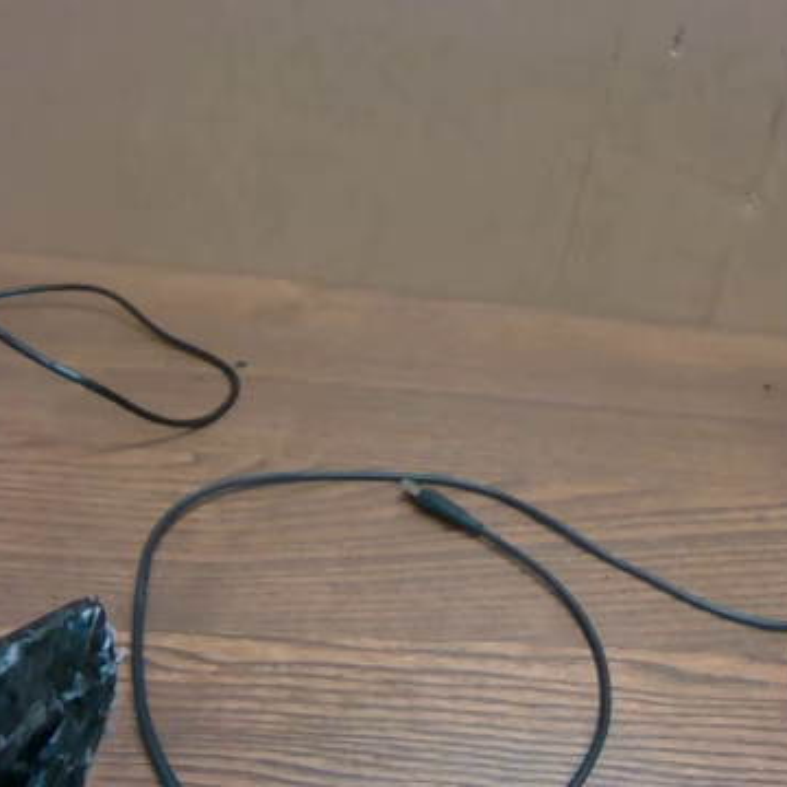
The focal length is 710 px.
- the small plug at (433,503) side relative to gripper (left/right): left
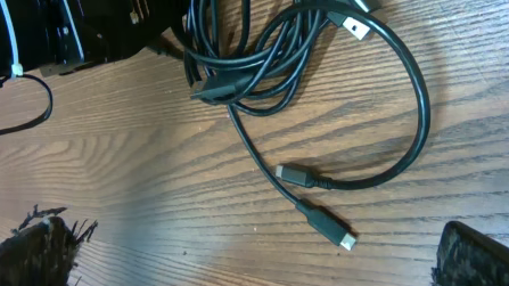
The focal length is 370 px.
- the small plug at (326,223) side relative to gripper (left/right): right
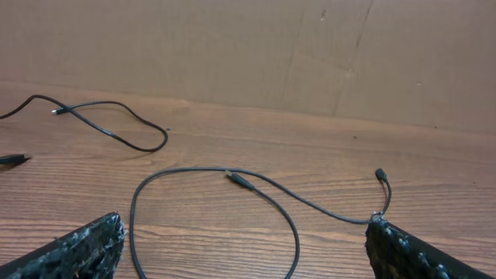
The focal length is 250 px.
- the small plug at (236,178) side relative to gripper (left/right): left
